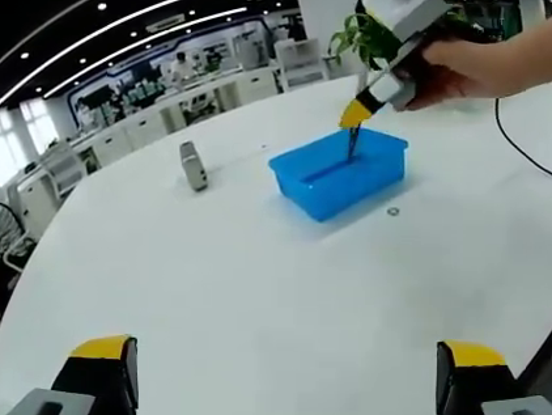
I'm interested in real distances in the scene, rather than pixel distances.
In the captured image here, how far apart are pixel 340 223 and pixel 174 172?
0.452 metres

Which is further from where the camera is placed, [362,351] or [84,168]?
[84,168]

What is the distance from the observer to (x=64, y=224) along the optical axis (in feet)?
1.931

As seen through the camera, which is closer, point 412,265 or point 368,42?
point 412,265

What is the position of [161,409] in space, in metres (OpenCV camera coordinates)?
(-0.099, 0.169, 0.172)

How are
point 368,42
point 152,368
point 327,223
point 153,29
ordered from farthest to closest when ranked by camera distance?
point 153,29 > point 368,42 > point 327,223 > point 152,368

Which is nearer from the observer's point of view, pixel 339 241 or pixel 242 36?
pixel 339 241

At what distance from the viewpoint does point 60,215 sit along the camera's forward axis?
0.663 metres

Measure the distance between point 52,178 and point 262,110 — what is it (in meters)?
2.568

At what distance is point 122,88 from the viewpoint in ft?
14.775

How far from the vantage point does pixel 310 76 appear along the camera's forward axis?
2673 mm

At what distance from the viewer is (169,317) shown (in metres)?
0.260

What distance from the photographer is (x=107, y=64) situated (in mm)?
4442

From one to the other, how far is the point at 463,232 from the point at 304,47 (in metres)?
2.895

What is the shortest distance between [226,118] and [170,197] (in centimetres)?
53.6

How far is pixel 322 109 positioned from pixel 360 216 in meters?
0.510

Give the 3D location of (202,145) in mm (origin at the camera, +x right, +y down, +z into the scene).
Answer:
(-207, -170, 737)

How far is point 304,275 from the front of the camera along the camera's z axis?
267 mm

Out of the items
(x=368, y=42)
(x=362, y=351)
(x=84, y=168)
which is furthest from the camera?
(x=84, y=168)

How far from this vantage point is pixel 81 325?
272 millimetres

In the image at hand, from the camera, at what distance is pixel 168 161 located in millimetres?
713

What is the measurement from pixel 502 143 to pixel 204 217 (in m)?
0.536

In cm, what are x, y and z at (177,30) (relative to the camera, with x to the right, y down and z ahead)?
(-199.9, -347.9, 439.5)
